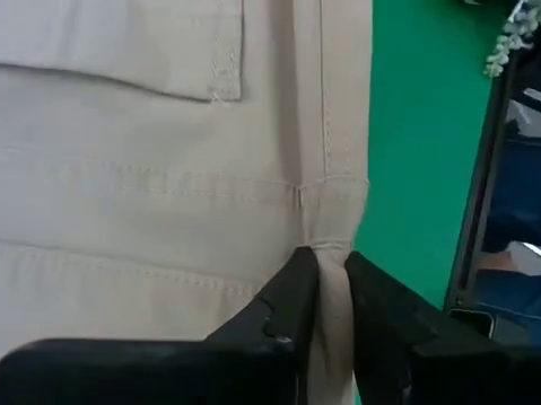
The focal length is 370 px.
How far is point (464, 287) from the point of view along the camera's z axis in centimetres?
27.4

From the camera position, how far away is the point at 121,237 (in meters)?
0.202

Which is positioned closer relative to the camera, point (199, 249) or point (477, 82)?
point (199, 249)

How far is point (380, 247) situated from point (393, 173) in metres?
0.063

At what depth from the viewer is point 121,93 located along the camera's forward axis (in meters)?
0.215

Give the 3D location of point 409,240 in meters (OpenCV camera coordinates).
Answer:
(0.108, 0.030, 0.279)

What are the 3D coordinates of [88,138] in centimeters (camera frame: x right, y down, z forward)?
(-10.4, -3.7, 21.3)

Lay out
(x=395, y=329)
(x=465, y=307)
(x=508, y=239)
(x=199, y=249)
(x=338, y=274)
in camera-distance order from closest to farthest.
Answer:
(x=395, y=329)
(x=338, y=274)
(x=199, y=249)
(x=465, y=307)
(x=508, y=239)

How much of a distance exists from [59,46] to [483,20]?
0.369 metres

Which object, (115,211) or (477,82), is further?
(477,82)

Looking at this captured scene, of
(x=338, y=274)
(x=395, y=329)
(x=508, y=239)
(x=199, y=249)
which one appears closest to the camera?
(x=395, y=329)

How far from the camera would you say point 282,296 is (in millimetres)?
74

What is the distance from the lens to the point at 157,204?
7.92 inches

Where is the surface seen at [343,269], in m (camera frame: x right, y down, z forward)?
(0.019, 0.017, 0.093)

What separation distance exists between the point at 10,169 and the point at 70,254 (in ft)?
0.204

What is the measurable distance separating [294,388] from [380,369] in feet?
0.071

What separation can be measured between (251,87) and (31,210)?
0.142m

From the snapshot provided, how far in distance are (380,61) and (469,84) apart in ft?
0.283

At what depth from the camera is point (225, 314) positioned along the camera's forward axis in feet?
0.622

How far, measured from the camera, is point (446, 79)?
0.324 meters

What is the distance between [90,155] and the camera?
8.30 inches

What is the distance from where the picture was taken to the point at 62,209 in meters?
0.207

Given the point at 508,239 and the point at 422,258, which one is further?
the point at 508,239
